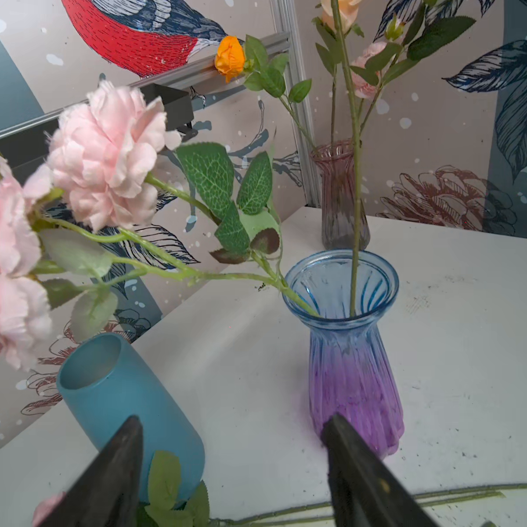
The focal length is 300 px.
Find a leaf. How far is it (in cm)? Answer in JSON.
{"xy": [508, 63], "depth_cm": 48.2}
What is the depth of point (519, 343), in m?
0.398
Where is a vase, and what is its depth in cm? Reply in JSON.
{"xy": [350, 376], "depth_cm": 28.7}
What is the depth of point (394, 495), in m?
0.062
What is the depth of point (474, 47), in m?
0.502
